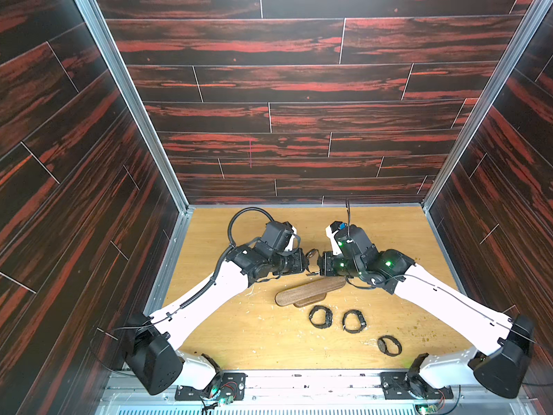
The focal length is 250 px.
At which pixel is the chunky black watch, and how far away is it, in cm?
(328, 320), 84.0 cm
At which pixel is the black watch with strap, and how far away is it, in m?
(363, 324), 0.838 m
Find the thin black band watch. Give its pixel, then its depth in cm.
(382, 346), 80.8 cm
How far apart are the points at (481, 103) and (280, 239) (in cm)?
84.7
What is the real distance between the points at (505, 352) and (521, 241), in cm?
50.6
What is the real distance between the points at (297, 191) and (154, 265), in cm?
68.2
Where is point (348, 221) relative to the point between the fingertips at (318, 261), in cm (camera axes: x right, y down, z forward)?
6.9, -11.6, -9.2
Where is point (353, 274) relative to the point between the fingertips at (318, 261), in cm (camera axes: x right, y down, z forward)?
6.5, 1.2, -16.2
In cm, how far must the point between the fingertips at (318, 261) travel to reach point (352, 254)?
20.7
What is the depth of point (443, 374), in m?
0.572
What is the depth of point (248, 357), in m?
0.813
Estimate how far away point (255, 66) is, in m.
0.777
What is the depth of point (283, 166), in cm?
106.0
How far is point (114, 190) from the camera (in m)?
0.790
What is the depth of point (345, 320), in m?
0.878
